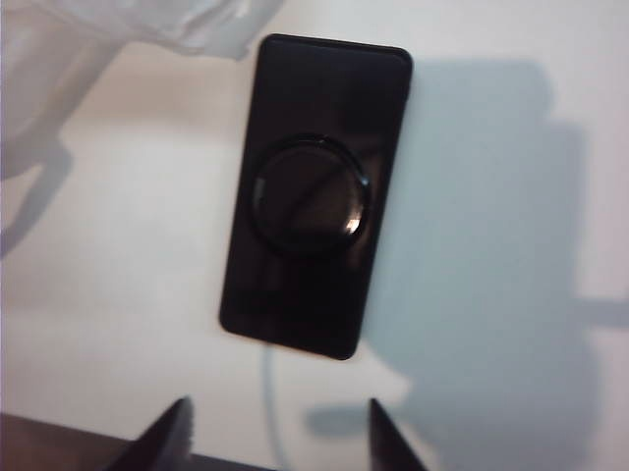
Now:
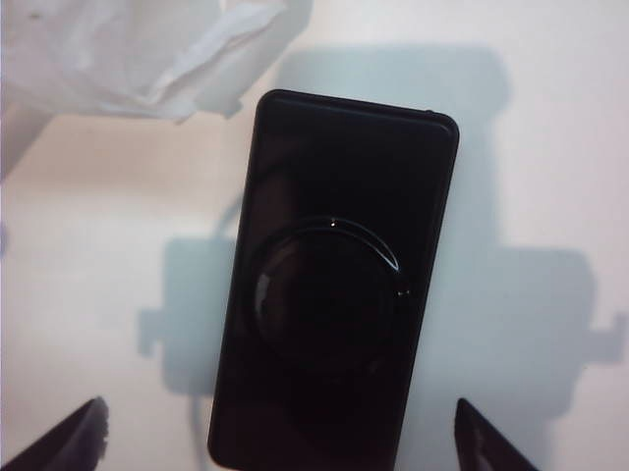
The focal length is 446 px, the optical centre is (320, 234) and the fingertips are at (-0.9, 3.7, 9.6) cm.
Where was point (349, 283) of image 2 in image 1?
[325, 183]
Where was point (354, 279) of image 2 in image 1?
[328, 180]
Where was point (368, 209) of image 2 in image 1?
[340, 125]
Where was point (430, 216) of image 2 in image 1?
[388, 129]
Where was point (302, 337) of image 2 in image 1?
[289, 226]
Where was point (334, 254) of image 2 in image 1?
[314, 160]
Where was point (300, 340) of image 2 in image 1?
[287, 228]
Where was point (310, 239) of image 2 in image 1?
[295, 150]
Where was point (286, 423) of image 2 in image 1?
[277, 296]
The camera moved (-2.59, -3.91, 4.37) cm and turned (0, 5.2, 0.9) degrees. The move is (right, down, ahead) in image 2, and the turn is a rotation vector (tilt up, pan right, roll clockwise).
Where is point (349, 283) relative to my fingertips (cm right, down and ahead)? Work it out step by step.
Match in image 1: (325, 183)
Lens distortion: small
With the camera's turn undone = (325, 183) rotated by (0, -5.2, -0.9) degrees = (284, 183)
Disparity in y = 183 - 283 = -100 px
Pixels from centre = 183 - 234 = -51 px
Depth = (focal length * move down - pixels from centre * move ahead) / disparity = (446 * (-3.91) - (-51) * 4.37) / (-100) = (-1743.86 - (-222.87)) / (-100) = -1520.99 / (-100) = 15.2 cm
Right of the camera = (x - centre x) * depth / focal length = (349 - 320) * 15.2 / 446 = 1.0 cm
Down from the camera = (y - centre y) * depth / focal length = (283 - 234) * 15.2 / 446 = 1.7 cm
From the fingertips = (right, down, depth) - fingertips = (1.0, 1.7, 15.2) - (-0.9, 3.7, 9.6) = (1.9, -2.0, 5.6) cm
Between the fingers? no
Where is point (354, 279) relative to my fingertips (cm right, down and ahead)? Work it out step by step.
Match in image 1: (328, 180)
Lens distortion: small
With the camera's turn undone = (328, 180) rotated by (0, -5.2, -0.9) degrees = (287, 180)
Disparity in y = 180 - 279 = -99 px
Pixels from centre = 180 - 234 = -54 px
Depth = (focal length * move down - pixels from centre * move ahead) / disparity = (446 * (-3.91) - (-54) * 4.37) / (-99) = (-1743.86 - (-235.98)) / (-99) = -1507.88 / (-99) = 15.2 cm
Right of the camera = (x - centre x) * depth / focal length = (354 - 320) * 15.2 / 446 = 1.2 cm
Down from the camera = (y - centre y) * depth / focal length = (279 - 234) * 15.2 / 446 = 1.5 cm
From the fingertips = (right, down, depth) - fingertips = (1.2, 1.5, 15.2) - (-0.9, 3.7, 9.6) = (2.1, -2.2, 5.6) cm
Between the fingers? no
